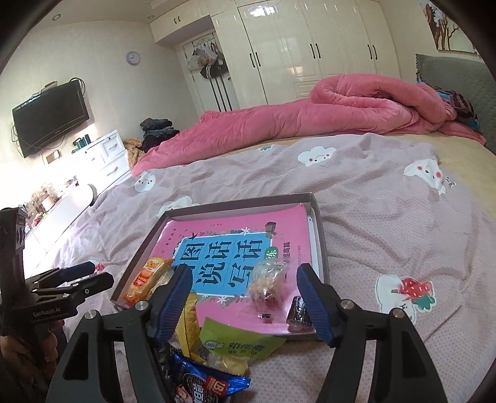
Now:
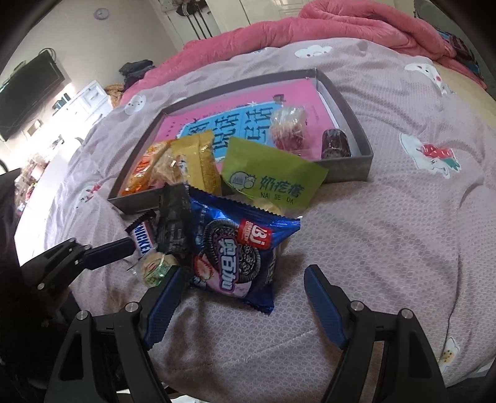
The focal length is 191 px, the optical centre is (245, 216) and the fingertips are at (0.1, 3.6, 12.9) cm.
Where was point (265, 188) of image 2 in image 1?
[232, 347]
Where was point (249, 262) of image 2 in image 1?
[211, 399]
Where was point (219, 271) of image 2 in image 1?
[192, 397]
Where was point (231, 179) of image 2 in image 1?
[205, 343]
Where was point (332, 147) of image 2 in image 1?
[295, 318]
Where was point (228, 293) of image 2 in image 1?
out of view
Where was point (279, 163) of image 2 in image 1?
[243, 336]
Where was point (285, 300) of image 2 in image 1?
out of view
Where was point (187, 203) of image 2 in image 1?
[173, 354]
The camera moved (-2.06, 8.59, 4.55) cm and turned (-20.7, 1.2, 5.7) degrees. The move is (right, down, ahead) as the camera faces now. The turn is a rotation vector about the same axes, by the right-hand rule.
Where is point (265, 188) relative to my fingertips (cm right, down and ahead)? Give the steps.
In image 1: (232, 347)
Lens distortion: too large to triangulate
Depth ≈ 13.8 cm
Right of the camera = (x - centre x) · depth / focal length = (265 - 245) · 13.8 / 191 = 1.4 cm
Down from the camera = (y - centre y) · depth / focal length = (188 - 216) · 13.8 / 191 = -2.0 cm
Offset = (right, down, depth) - fingertips = (1.4, -2.0, 13.8) - (0.1, 3.6, 12.9) = (1.3, -5.6, 0.9) cm
Between the fingers? no
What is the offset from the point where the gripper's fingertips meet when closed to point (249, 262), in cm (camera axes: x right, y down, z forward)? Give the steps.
In image 1: (211, 399)
Lens distortion: too large to triangulate
Depth ≈ 10.7 cm
Right of the camera = (x - centre x) · depth / focal length = (249 - 245) · 10.7 / 191 = 0.2 cm
Down from the camera = (y - centre y) · depth / focal length = (262 - 216) · 10.7 / 191 = 2.6 cm
Offset = (right, down, depth) - fingertips = (0.2, 2.6, 10.7) - (0.1, 3.6, 12.9) = (0.1, -1.0, -2.2) cm
Between the fingers? maybe
